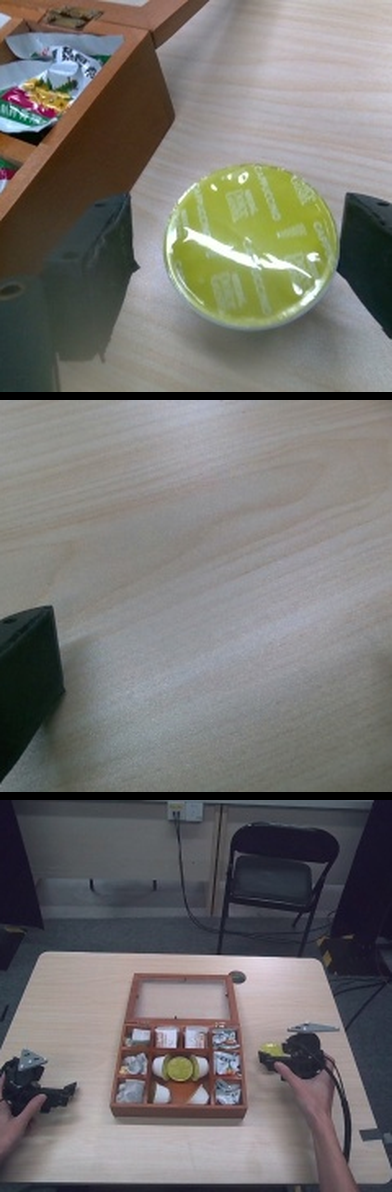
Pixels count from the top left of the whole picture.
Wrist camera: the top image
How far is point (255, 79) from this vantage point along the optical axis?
188 millimetres

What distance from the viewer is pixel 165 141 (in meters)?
0.178

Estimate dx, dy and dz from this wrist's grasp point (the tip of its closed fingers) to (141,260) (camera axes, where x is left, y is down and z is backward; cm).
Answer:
(3.5, 2.1, -3.8)

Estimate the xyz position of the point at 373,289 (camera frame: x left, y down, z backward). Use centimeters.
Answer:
(-4.1, 2.2, -8.2)

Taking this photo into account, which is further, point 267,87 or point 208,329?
point 267,87

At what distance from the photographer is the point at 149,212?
0.525 ft

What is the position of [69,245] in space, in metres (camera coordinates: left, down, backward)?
(0.026, 0.010, -0.073)

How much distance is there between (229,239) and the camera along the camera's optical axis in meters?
0.090

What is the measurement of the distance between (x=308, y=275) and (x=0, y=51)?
156 mm

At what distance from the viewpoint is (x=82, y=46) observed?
0.153 meters

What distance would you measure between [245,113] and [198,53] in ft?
0.179

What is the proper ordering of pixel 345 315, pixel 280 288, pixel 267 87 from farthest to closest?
pixel 267 87 > pixel 345 315 > pixel 280 288

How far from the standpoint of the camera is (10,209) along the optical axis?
0.109 meters

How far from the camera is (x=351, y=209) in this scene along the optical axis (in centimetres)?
8.9

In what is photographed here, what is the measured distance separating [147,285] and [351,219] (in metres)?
0.086

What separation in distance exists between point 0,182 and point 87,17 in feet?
0.278

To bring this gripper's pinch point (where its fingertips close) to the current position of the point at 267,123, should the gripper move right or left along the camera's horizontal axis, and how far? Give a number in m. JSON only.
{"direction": "right", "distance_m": 0.023}

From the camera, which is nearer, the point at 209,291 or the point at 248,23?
the point at 209,291

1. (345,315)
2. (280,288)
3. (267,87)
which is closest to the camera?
(280,288)

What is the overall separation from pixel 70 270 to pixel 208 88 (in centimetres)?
14.5

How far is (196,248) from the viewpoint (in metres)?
0.091

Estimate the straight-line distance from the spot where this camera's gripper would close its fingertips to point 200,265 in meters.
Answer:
0.027

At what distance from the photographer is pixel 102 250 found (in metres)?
0.076

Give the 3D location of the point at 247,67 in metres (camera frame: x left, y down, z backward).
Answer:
(-0.028, -0.070, -0.193)

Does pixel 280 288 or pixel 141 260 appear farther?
pixel 141 260

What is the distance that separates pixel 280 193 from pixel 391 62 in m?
0.133

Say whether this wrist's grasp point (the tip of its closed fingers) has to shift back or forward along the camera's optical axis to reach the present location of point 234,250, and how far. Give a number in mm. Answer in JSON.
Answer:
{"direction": "back", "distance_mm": 23}
